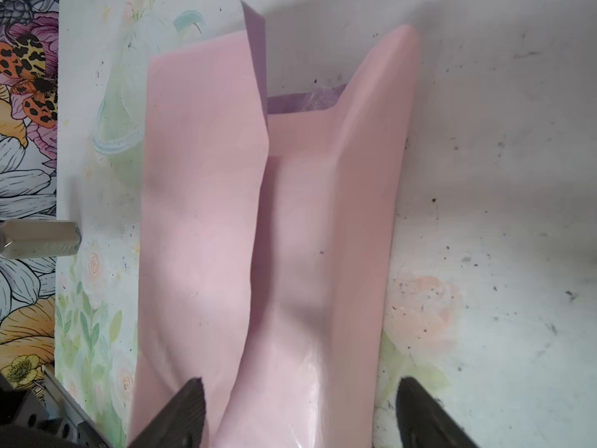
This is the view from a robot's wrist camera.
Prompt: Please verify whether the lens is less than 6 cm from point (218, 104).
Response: no

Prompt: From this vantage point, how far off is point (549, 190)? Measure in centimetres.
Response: 13.1

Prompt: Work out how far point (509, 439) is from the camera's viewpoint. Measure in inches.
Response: 5.4

